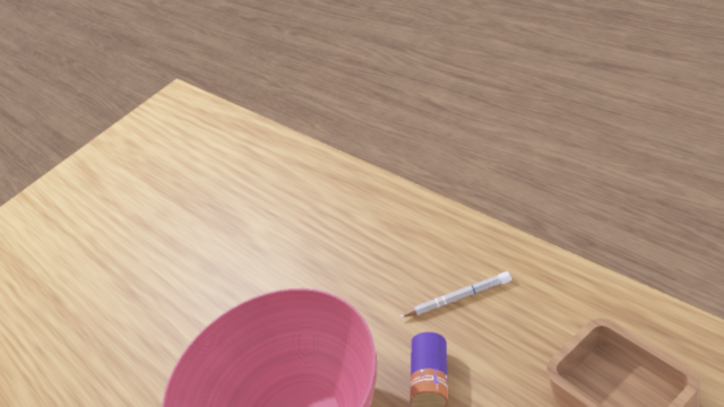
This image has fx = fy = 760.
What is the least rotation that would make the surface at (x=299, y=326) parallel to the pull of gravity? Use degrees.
Around 36°

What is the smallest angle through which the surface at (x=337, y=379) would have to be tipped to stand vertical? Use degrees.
Around 48°

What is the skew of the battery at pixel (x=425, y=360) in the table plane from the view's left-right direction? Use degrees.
Around 86°

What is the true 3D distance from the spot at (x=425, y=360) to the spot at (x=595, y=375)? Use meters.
Around 0.114 m

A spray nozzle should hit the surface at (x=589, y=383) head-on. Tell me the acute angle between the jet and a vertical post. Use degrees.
Around 0°

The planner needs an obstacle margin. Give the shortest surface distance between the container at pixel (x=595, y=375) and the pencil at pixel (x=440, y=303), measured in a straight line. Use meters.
Around 0.084 m

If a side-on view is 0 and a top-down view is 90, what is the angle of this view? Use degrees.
Around 40°

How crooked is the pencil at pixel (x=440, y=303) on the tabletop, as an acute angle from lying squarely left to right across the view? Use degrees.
Around 13°

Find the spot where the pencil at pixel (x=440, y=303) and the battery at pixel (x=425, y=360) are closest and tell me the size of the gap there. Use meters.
Around 0.034 m

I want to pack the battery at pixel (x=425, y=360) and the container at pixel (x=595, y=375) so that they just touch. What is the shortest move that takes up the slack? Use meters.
Around 0.069 m

